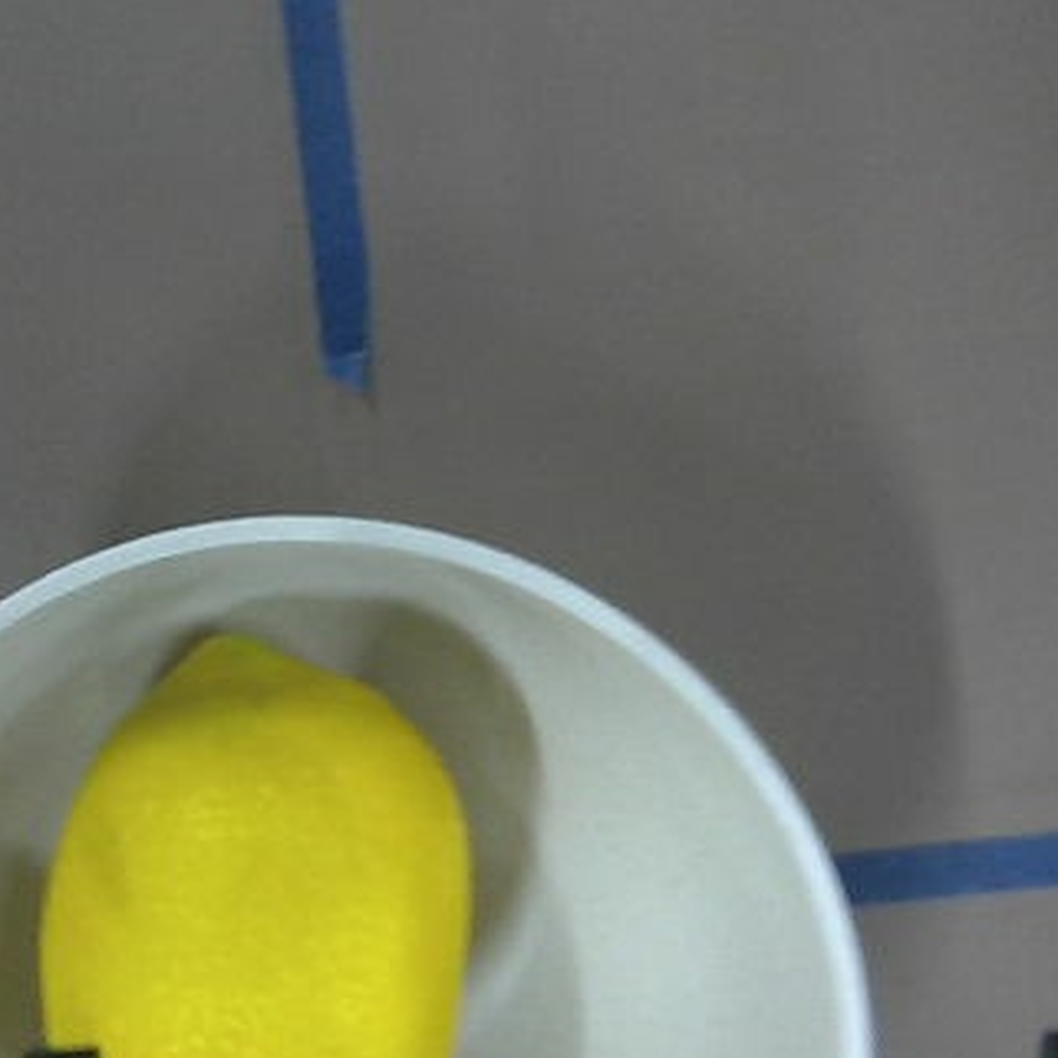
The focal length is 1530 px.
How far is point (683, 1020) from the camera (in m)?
0.246
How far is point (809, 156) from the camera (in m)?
0.258
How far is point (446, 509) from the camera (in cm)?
26.8
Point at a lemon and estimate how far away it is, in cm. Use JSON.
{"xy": [255, 927], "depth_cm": 21.9}
